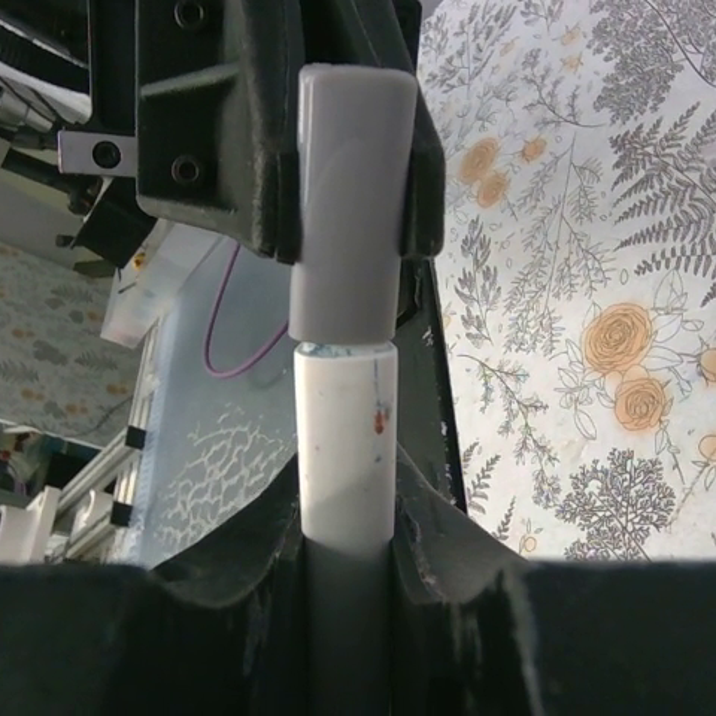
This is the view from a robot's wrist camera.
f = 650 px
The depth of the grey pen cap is 3 in.
